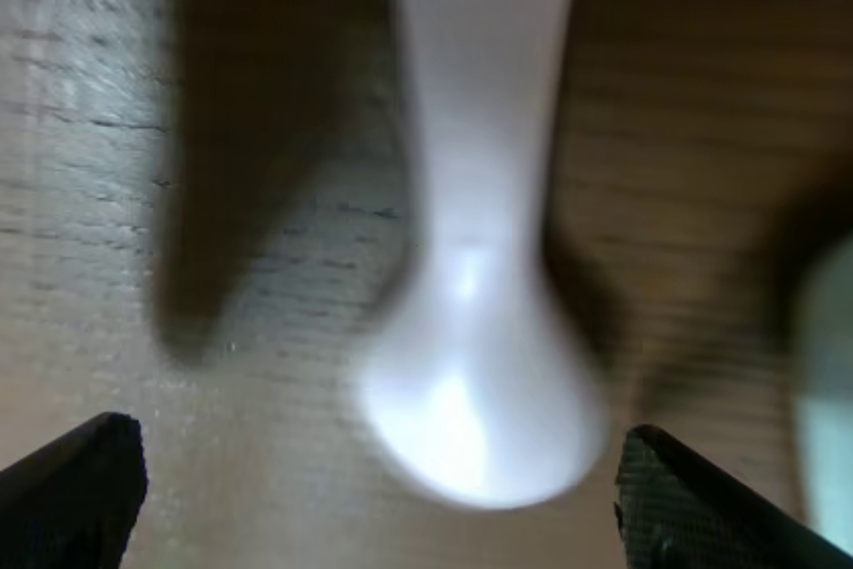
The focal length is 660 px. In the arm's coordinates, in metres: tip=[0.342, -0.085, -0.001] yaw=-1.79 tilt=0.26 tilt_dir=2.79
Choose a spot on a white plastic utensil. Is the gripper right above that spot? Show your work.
White plastic utensil: pixel (484, 406)
Spot straight below the gripper: (377, 416)
Offset right in the picture ≈ 0.015 m
Offset up in the picture ≈ 0.005 m
Picture right, in the arm's axes = (cos(yaw), sin(yaw)) = (cos(-1.79), sin(-1.79)) = (-0.217, -0.976)
Picture up, in the arm's axes = (-sin(yaw), cos(yaw)) = (0.976, -0.217)
Move = offset right * picture right + offset up * picture up = 0.015 * (-0.217, -0.976) + 0.005 * (0.976, -0.217) = (0.002, -0.016) m
Goal = tip + move = (0.342, -0.085) + (0.002, -0.016) = (0.344, -0.101) m
Distance to move = sqrt(0.002^2 + (-0.016)^2) = 0.016 m
Lined up (within 0.02 m)? 0.016 < 0.02, so yes
